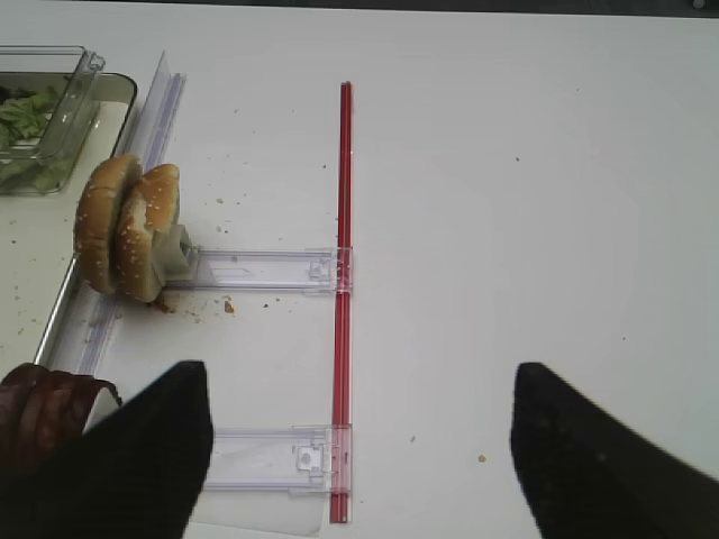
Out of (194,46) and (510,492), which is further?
(194,46)

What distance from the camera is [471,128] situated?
1.553 feet

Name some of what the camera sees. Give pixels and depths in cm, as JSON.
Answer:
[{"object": "meat patties", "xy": [45, 411], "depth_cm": 26.9}]

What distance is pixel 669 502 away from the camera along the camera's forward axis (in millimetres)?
68

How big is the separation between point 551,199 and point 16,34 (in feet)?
1.751

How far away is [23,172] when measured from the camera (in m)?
0.412

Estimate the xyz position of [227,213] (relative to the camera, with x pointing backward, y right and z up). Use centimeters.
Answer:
(-42.0, -10.4, 3.0)

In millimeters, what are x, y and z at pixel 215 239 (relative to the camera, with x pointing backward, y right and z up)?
(-406, -109, 10)

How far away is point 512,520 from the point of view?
0.302m

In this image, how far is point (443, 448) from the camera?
0.322 m

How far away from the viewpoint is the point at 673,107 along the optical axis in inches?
19.21

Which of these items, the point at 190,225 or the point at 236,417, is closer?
the point at 236,417

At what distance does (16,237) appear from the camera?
0.404m

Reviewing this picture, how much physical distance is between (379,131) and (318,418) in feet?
0.824

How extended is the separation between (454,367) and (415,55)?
0.320 metres

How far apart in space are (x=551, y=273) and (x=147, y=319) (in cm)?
27.9

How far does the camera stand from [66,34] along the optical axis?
1.798ft

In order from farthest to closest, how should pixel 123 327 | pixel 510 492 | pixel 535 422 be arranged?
pixel 123 327 > pixel 510 492 > pixel 535 422
